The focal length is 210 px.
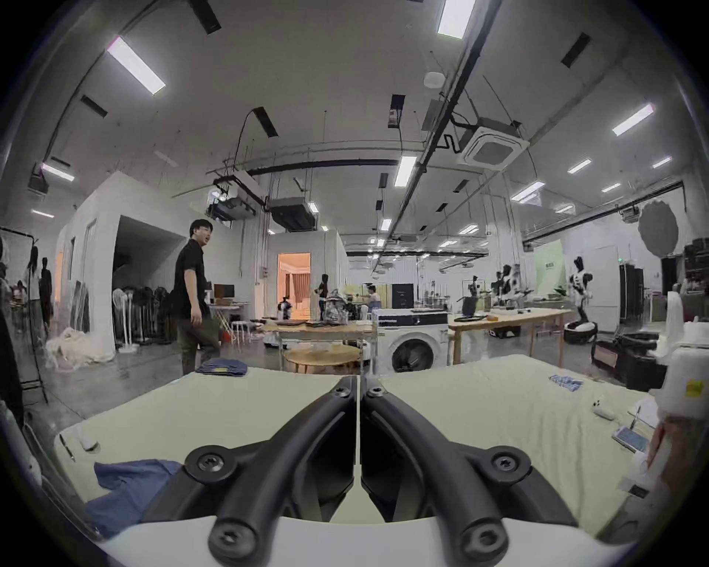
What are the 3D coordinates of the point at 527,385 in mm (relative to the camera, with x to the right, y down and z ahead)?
(796, 466, 677)

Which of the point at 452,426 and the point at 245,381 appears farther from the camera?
the point at 245,381

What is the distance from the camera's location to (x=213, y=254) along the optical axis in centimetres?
487.2

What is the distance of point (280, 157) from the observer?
5.43 metres

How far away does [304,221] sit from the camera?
235.94 inches

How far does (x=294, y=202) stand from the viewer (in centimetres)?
516.0

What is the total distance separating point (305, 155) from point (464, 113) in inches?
179.48

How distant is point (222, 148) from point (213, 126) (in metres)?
1.07

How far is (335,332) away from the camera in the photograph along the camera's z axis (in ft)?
5.38

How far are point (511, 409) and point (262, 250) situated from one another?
6869 millimetres

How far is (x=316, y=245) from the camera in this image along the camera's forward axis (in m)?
6.64

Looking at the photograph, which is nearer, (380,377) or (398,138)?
(380,377)

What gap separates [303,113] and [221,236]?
399.9cm

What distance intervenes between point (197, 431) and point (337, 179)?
8.10 metres

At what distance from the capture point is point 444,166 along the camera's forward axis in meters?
6.13

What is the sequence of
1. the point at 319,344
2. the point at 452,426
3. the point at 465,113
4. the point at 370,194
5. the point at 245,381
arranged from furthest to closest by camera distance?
the point at 370,194 > the point at 465,113 > the point at 319,344 > the point at 245,381 > the point at 452,426

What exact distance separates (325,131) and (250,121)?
6.756 feet

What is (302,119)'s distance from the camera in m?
4.14

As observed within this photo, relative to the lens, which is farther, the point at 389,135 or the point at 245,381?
the point at 389,135

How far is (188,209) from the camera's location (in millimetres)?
3843

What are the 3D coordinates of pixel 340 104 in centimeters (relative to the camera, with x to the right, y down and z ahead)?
(-33.1, -419.0, 373.1)

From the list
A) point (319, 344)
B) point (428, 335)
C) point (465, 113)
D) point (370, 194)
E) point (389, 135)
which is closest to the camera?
point (428, 335)

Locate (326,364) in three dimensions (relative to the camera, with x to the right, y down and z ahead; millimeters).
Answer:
(-234, 671, 1654)
